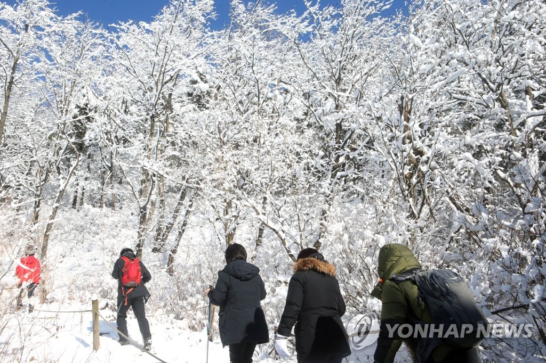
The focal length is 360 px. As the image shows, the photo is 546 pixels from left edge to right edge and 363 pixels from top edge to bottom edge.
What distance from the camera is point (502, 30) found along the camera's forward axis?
6.18m

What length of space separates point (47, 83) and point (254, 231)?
9.93 m

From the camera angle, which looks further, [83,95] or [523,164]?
[83,95]

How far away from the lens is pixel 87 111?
40.3ft

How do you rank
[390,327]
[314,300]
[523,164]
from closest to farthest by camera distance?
[390,327] < [314,300] < [523,164]

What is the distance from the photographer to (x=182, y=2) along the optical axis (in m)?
11.6

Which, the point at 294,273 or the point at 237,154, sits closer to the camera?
the point at 294,273

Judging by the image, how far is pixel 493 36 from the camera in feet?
19.9

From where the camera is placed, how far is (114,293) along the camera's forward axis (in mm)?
11008

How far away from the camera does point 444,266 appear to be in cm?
488

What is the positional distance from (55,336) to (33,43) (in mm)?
10243

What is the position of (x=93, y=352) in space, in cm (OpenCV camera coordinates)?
(-251, 239, 499)

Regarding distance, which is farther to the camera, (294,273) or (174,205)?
(174,205)

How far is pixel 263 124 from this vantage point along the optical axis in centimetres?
878

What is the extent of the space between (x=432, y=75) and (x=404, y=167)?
5.11 feet

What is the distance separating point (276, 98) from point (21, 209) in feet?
46.0

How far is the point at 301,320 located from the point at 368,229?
2.74m

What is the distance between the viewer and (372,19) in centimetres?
988

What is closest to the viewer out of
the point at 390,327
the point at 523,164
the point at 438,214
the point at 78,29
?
the point at 390,327

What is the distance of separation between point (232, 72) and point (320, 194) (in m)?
6.37

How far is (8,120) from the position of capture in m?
17.8

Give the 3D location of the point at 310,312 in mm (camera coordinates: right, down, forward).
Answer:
(302, 1056, 2869)

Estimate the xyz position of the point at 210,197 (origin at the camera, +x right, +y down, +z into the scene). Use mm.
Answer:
(-1547, 388, 8812)
